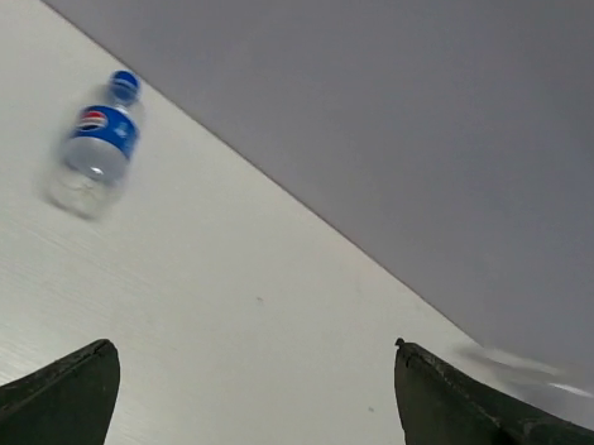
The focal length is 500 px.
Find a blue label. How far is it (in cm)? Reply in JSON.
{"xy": [100, 121], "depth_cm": 44.9}
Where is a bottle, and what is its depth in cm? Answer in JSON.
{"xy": [89, 172], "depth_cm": 45.2}
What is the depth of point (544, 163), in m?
0.531
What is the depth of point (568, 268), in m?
0.649
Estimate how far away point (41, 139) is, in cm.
46.6
